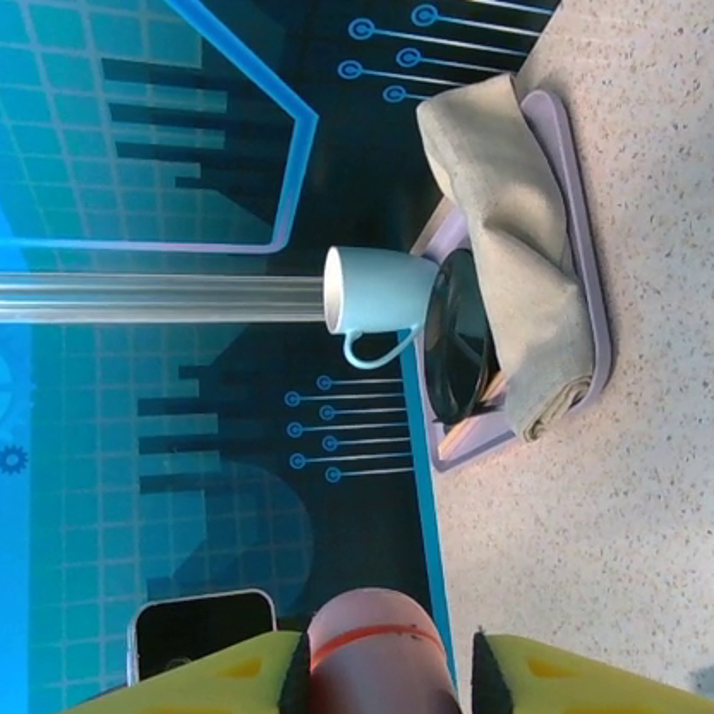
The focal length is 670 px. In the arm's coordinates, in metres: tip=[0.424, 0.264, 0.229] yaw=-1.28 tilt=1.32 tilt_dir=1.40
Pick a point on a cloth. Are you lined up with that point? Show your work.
Cloth: at (491, 167)
Where the gripper would land if lowered straight down: (395, 668)
Error right in the picture: about -0.312 m (measured in the arm's xy plane; from this camera angle, the point appears right of the landing spot)
Error up in the picture: about 0.192 m
Picture right, in the arm's axes = (cos(yaw), sin(yaw)) = (cos(-1.28), sin(-1.28)) = (0.287, -0.958)
Picture up, in the arm's axes = (-sin(yaw), cos(yaw)) = (0.958, 0.287)
Move = error right * picture right + error up * picture up = -0.312 * (0.287, -0.958) + 0.192 * (0.958, 0.287) = (0.094, 0.354) m
New position = tip + move = (0.424, 0.264) + (0.094, 0.354) = (0.518, 0.618) m
Length of the move = sqrt(0.094^2 + 0.354^2) = 0.366 m
Lined up (within 0.02 m)? 0.366 >= 0.02, so no
